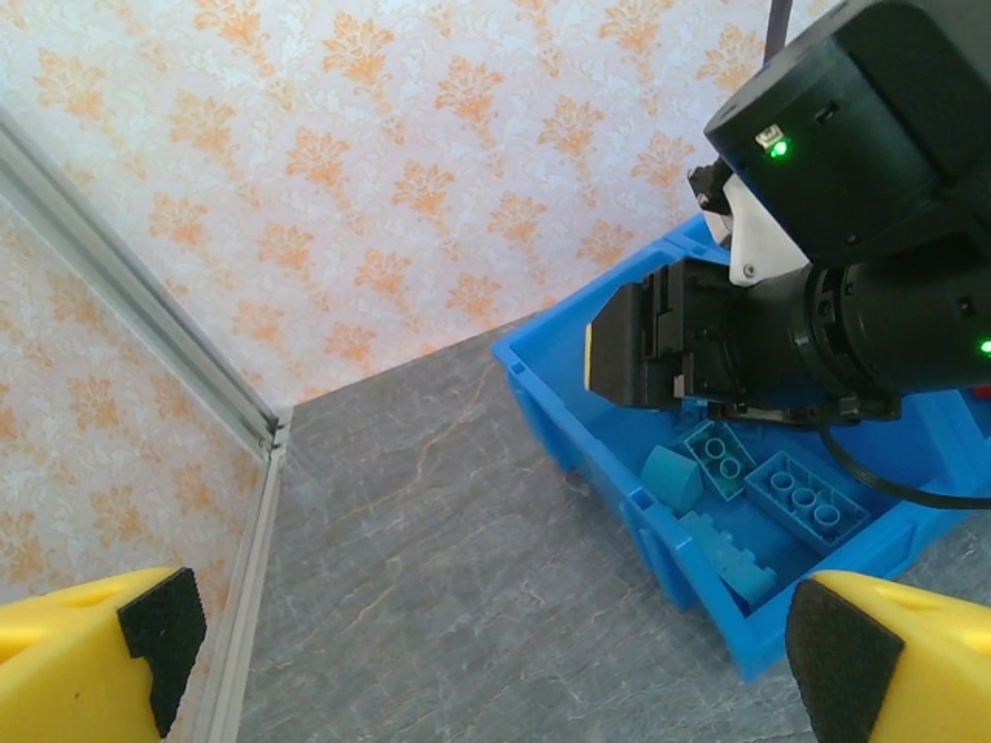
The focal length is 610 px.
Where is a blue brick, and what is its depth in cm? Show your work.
Pixel: (796, 499)
Edges: (786, 528), (820, 480)
Size in pixels = sqrt((820 - 786)^2 + (528 - 480)^2) = 59 px
Physical size ≈ 3.7 cm
Depth = focal length * physical size / size in pixels = 610 * 3.7 / 59 = 38.3 cm
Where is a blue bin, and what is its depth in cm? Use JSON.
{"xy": [937, 448], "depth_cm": 29.8}
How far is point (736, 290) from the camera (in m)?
0.27
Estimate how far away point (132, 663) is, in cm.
7.6
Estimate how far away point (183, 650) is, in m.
0.09
